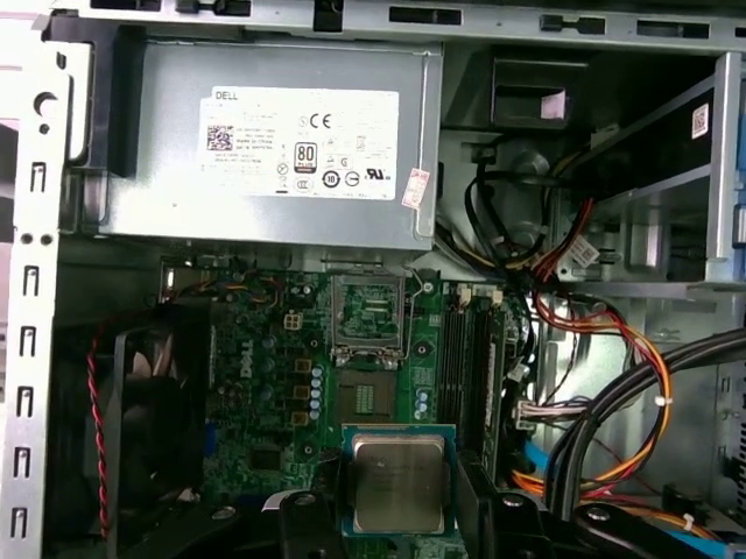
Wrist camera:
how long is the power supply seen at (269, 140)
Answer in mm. roughly 117mm
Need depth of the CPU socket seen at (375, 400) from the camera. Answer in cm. roughly 31.9cm
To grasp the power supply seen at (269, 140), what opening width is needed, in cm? roughly 7.8cm
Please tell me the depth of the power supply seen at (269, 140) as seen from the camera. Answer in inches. roughly 7.1in
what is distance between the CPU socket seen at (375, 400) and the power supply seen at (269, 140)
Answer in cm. roughly 20.0cm
